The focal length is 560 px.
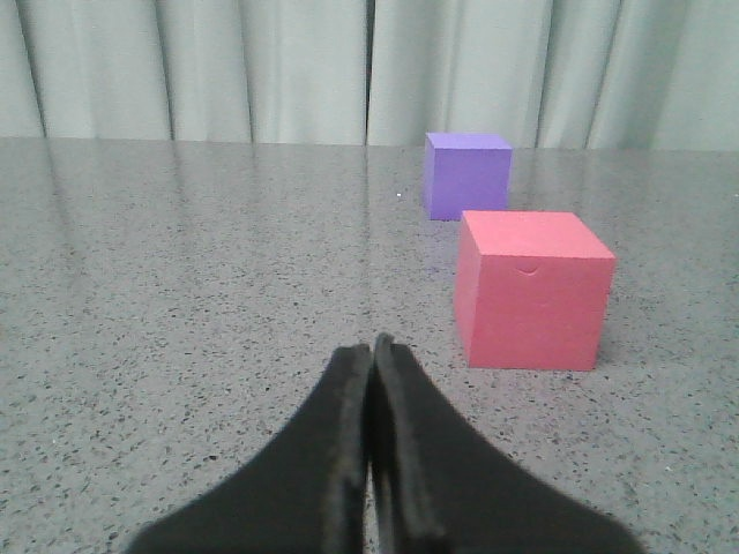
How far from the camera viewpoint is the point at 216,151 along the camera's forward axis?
2.168 feet

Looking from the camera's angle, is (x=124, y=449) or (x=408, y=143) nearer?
(x=124, y=449)

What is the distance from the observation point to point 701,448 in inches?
8.85

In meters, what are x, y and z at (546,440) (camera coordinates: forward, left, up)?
(0.227, -0.070, -0.075)

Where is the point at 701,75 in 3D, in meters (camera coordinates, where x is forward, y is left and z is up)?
(0.683, -0.396, 0.210)

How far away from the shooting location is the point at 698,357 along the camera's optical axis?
284 mm

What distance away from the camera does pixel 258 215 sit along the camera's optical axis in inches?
18.31

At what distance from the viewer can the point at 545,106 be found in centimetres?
70.6

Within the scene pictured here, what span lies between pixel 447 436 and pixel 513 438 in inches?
6.38

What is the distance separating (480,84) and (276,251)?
40.2 centimetres

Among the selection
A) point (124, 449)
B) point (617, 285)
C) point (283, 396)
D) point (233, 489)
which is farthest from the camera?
point (617, 285)

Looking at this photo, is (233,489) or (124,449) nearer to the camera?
(233,489)

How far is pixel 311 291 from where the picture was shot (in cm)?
34.2

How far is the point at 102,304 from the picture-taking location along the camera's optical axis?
12.70 inches

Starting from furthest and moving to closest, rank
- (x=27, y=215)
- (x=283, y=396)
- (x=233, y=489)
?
(x=27, y=215)
(x=283, y=396)
(x=233, y=489)

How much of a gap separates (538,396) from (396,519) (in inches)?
7.56

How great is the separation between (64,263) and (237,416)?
20.6 cm

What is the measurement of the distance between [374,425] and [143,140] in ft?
2.244

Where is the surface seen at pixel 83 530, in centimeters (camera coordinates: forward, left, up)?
(18.5, 9.3, -9.1)

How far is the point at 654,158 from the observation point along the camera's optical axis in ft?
2.198

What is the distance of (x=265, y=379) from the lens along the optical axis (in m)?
0.261

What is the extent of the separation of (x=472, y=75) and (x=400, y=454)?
65.7 centimetres

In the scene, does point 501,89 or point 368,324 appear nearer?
point 368,324
